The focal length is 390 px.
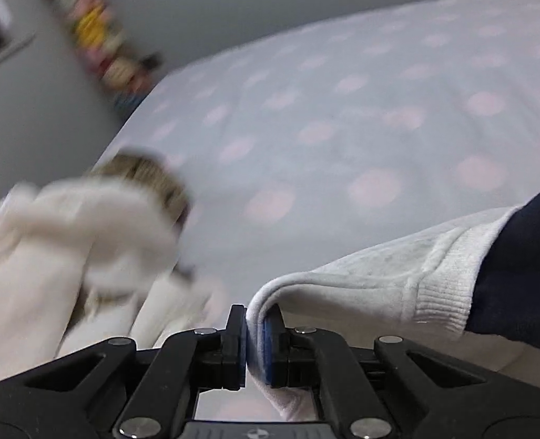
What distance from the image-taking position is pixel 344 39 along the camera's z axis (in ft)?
2.905

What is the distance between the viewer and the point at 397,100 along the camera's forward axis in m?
0.614

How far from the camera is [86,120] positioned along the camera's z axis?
189.0 centimetres

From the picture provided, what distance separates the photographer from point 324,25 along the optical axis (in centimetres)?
102.6

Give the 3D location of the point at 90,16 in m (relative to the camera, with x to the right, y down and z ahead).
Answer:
(-0.884, -1.019, 1.664)

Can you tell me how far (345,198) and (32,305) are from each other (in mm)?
379

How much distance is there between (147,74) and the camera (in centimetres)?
203.3

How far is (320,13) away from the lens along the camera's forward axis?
1671mm

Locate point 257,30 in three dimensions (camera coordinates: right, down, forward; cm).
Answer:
(-5.3, -91.2, 178.6)

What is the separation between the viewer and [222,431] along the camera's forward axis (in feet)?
0.203

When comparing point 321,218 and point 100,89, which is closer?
point 321,218

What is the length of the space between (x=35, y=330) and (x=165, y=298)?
0.138 metres

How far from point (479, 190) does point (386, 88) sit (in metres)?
0.305

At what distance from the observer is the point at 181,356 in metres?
0.089

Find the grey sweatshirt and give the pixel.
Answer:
(365,283)

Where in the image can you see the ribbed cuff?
(446,289)

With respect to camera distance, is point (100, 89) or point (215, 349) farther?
point (100, 89)

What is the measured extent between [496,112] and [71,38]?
202.1 cm

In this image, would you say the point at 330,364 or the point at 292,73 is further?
the point at 292,73
